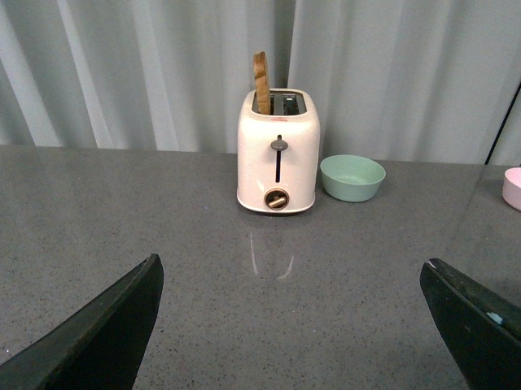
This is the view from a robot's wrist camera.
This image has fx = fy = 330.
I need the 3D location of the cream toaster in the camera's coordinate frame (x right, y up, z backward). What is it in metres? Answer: (0.025, 0.078, -0.458)
